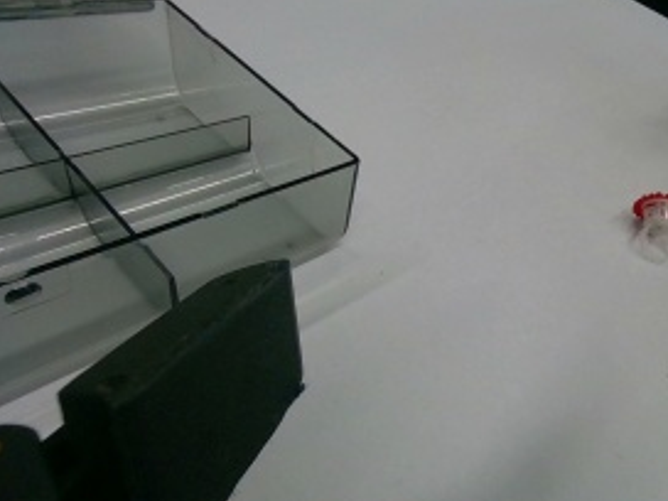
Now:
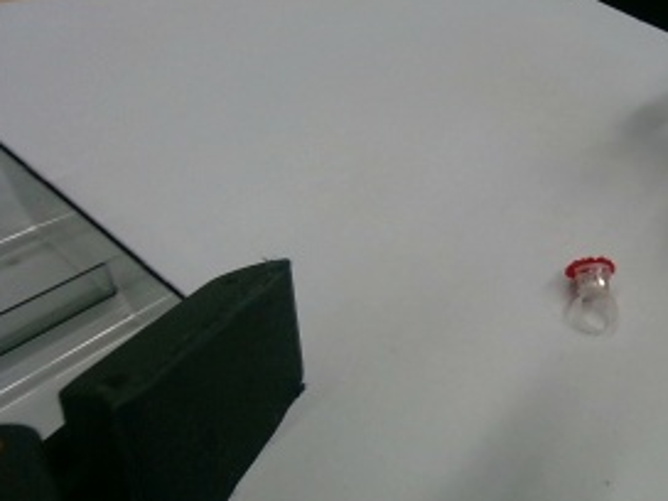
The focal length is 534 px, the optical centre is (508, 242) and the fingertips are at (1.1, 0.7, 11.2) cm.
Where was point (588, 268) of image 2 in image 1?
[656, 202]
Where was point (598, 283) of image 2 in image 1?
[663, 217]
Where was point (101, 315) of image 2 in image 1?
[220, 169]
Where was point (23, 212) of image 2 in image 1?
[172, 78]
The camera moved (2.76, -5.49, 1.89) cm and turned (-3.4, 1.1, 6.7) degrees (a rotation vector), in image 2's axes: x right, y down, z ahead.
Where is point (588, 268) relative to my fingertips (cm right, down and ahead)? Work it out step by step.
In image 1: (656, 202)
Lens distortion: small
Without the rotation = (656, 202) rotated by (3.4, -1.1, -6.7) degrees = (639, 154)
Shift in y = 154 − 268 = -114 px
Pixels from centre = 154 − 242 = -88 px
Depth = (focal length × move down − pixels from centre × move ahead) ÷ shift = (534 × (-5.49) − (-88) × 1.89) ÷ (-114) = (-2931.66 − (-166.32)) ÷ (-114) = -2765.34 ÷ (-114) = 24.3 cm
Right of the camera = (x − centre x) × depth ÷ focal length = (588 − 508) × 24.3 ÷ 534 = 3.6 cm
Down from the camera = (y − centre y) × depth ÷ focal length = (268 − 242) × 24.3 ÷ 534 = 1.2 cm
Offset = (right, down, depth) − fingertips = (3.6, 1.2, 24.3) − (1.1, 0.7, 11.2) = (2.5, 0.5, 13.1) cm
Would the fingertips close on that exact spot? no
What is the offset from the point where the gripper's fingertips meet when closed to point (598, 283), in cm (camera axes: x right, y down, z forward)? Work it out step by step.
In image 1: (663, 217)
Lens distortion: small
Without the rotation = (663, 217) rotated by (3.4, -1.1, -6.7) degrees = (647, 168)
Shift in y = 168 − 283 = -115 px
Pixels from centre = 168 − 242 = -74 px
Depth = (focal length × move down − pixels from centre × move ahead) ÷ shift = (534 × (-5.49) − (-74) × 1.89) ÷ (-115) = (-2931.66 − (-139.86)) ÷ (-115) = -2791.8 ÷ (-115) = 24.3 cm
Right of the camera = (x − centre x) × depth ÷ focal length = (598 − 508) × 24.3 ÷ 534 = 4.1 cm
Down from the camera = (y − centre y) × depth ÷ focal length = (283 − 242) × 24.3 ÷ 534 = 1.9 cm
Offset = (right, down, depth) − fingertips = (4.1, 1.9, 24.3) − (1.1, 0.7, 11.2) = (3.0, 1.2, 13.1) cm
Would the fingertips close on that exact spot? no
